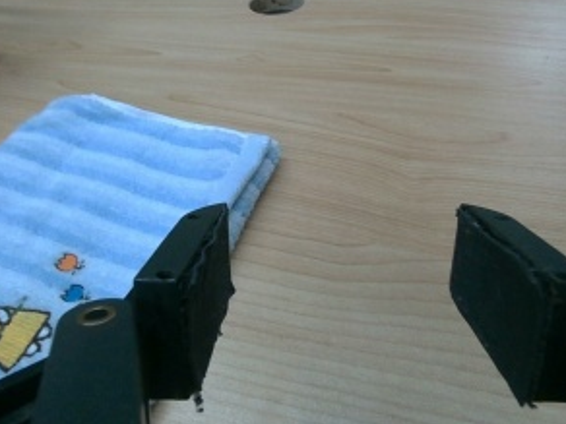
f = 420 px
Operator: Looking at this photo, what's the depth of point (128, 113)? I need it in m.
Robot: 0.238 m
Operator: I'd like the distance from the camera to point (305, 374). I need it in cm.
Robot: 15.5 cm
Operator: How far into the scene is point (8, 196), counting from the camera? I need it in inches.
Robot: 8.1 in
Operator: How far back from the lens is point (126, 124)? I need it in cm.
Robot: 23.5 cm
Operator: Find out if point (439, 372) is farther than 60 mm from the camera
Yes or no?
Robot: Yes
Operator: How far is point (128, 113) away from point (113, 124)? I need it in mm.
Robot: 11 mm
